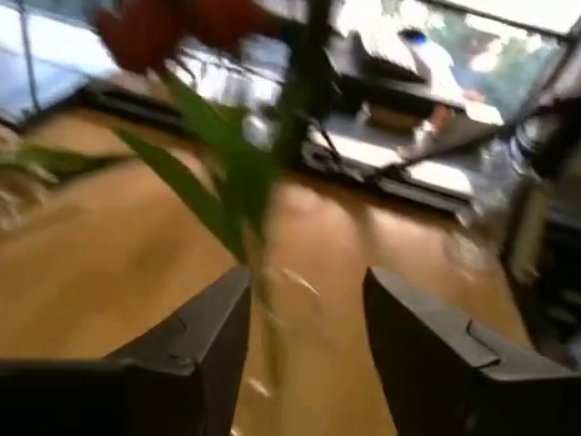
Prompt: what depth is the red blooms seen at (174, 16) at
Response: From where the picture was taken, the red blooms seen at (174, 16) are about 18.4 centimeters away.

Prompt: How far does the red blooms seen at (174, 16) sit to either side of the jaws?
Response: Relative to the jaws, the side-to-side position of the red blooms seen at (174, 16) is 5.2 centimeters to the left.

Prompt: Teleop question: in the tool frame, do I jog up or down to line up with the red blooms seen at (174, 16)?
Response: To aim directly at the red blooms seen at (174, 16), the end effector must shift, in its own frame, up.

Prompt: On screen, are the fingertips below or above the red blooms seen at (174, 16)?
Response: The fingertips appear below the red blooms seen at (174, 16) in the image.

